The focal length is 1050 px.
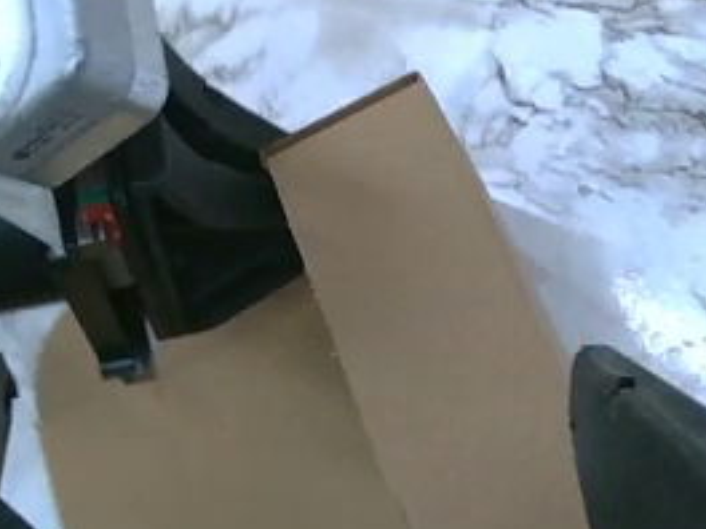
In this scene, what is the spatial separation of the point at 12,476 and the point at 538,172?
25.2cm

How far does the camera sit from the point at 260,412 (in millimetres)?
374

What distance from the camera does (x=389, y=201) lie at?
0.273m

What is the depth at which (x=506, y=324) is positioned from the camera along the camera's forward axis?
250 mm

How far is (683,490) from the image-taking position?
0.103m

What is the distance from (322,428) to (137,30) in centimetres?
19.3

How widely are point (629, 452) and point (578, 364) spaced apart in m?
0.025

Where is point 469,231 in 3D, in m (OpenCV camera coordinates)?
(0.029, -0.008, 0.262)

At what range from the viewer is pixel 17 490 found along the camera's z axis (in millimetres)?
437

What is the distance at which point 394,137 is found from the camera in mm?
281

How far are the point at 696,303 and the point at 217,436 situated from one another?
0.170 meters

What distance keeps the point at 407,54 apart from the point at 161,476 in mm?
184

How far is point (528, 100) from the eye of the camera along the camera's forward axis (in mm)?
376

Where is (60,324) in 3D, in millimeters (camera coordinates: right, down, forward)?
(-118, 24, 420)

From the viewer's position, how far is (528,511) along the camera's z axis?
23.2cm

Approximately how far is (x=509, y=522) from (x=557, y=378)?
3.4 centimetres

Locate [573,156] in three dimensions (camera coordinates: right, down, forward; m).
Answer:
(0.076, -0.037, 0.362)

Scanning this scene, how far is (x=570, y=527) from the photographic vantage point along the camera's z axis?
22.8 centimetres
